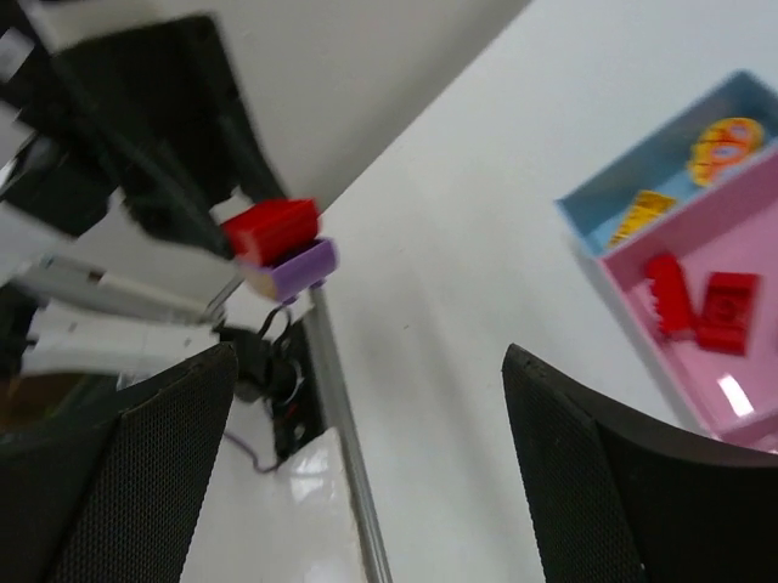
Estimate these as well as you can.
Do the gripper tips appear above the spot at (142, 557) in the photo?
yes
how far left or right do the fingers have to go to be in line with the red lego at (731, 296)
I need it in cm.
26.4 to the right
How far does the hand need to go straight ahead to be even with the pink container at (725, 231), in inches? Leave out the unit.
8.2
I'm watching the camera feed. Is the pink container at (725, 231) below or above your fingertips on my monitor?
above
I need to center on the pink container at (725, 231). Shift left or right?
right
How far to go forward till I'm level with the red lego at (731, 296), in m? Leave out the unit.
0.146
